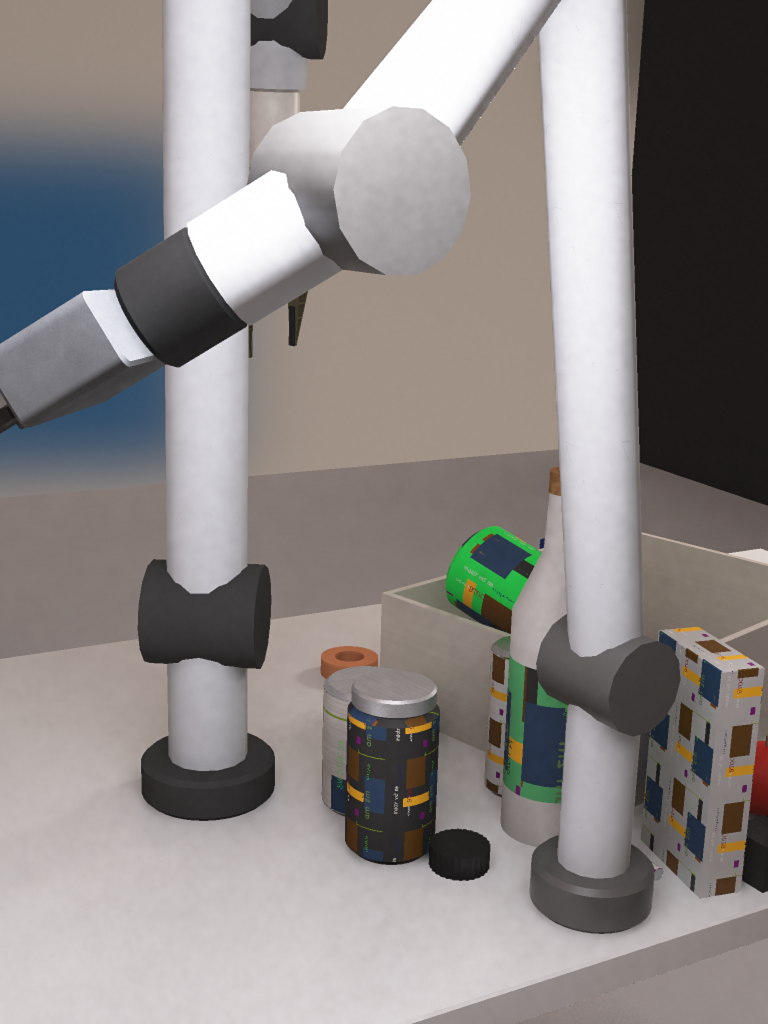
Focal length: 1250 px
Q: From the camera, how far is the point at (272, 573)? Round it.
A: Around 445 centimetres.
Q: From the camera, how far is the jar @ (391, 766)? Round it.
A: Around 94 centimetres.
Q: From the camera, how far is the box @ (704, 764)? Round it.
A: Around 92 centimetres.
